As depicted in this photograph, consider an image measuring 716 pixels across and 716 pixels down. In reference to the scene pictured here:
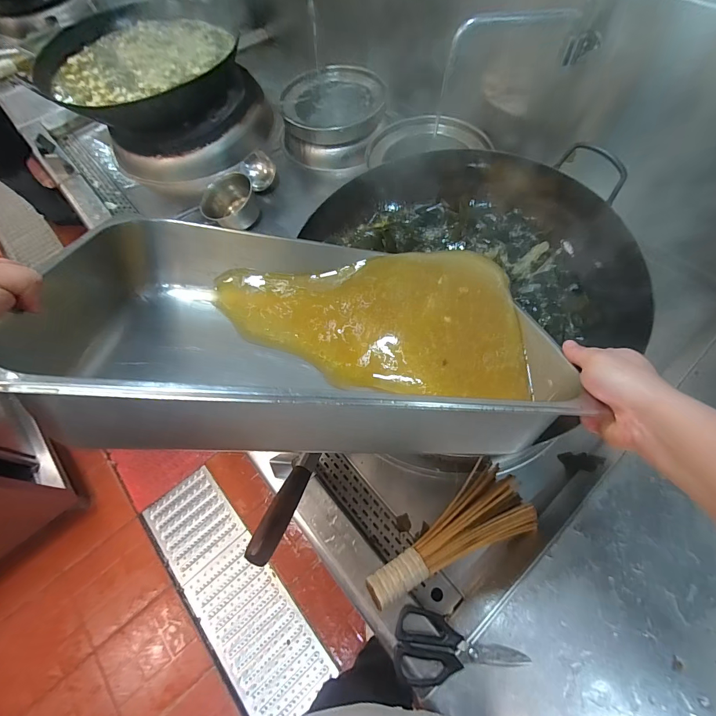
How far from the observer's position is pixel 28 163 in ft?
6.218

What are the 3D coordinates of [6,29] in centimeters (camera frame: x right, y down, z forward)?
(-146.1, -136.5, 151.0)

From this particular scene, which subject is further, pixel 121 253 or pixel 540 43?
pixel 540 43

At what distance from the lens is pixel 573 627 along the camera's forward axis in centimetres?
50.9

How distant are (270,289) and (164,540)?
134.7cm

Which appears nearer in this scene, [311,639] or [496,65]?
[496,65]

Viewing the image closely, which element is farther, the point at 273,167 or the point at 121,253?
the point at 273,167

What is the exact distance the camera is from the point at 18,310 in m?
0.278

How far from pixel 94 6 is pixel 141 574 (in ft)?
6.586

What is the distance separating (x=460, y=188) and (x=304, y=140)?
63.2cm

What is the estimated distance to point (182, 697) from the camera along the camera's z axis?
113.2cm

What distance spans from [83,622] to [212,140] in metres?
1.671

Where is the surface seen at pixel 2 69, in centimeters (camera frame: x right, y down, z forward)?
(-128.1, -104.0, 130.7)

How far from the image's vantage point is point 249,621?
1215mm

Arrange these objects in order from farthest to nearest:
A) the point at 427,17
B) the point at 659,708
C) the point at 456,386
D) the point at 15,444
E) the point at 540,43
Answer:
the point at 15,444 > the point at 427,17 > the point at 540,43 > the point at 659,708 > the point at 456,386

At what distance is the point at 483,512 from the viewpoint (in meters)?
0.584

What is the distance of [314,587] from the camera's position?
1.235 metres

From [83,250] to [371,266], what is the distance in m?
0.330

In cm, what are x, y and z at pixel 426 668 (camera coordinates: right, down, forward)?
(10.0, 44.8, 49.9)

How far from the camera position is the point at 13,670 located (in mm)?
1151

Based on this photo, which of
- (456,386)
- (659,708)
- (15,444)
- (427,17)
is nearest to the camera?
(456,386)

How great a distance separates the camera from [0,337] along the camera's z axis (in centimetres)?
25.3

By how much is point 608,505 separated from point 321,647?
1.073m
